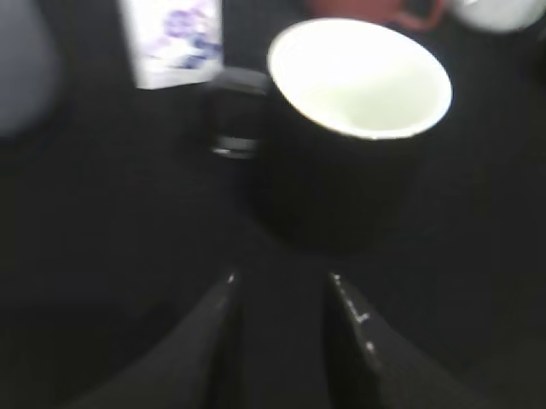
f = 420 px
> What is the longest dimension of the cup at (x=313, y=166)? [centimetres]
Roughly 11.7 centimetres
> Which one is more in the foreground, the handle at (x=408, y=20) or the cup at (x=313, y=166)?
The cup
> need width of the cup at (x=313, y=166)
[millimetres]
Roughly 71 millimetres
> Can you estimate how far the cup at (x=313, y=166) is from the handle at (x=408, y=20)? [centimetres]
Roughly 25.0 centimetres
